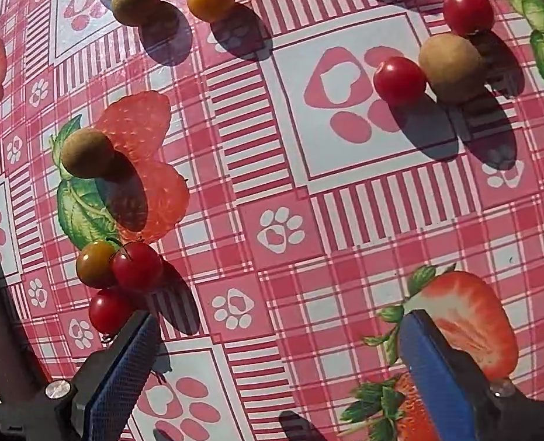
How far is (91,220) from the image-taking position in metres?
0.171

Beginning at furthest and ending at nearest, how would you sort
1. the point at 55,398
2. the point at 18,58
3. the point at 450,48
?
the point at 18,58 > the point at 450,48 > the point at 55,398

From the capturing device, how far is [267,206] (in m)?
0.148

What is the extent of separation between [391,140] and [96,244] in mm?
139

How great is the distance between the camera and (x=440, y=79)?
0.373 ft

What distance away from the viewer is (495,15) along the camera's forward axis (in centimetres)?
12.3

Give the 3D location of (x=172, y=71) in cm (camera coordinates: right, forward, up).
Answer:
(-4.8, 15.9, 7.2)

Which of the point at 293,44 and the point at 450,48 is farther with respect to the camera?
the point at 293,44

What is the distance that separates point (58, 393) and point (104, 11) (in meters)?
0.201

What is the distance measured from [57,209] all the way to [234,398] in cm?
13.9

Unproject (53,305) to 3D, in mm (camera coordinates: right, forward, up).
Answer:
(-129, 180, -50)

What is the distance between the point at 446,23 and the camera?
4.83 inches

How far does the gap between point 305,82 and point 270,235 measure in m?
0.066

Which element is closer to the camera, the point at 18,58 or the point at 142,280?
the point at 142,280

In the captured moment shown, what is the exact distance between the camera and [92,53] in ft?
0.562

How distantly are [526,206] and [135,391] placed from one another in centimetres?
15.8

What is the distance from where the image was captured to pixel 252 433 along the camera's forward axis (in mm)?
152

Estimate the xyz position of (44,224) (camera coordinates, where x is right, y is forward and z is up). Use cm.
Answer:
(-13.3, 18.0, -0.3)

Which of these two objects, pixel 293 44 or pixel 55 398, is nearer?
pixel 55 398

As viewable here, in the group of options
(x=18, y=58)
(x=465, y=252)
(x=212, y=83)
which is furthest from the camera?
(x=18, y=58)

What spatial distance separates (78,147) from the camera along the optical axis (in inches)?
5.79

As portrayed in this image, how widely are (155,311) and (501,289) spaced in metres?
0.157

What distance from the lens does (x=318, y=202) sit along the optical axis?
0.144 metres
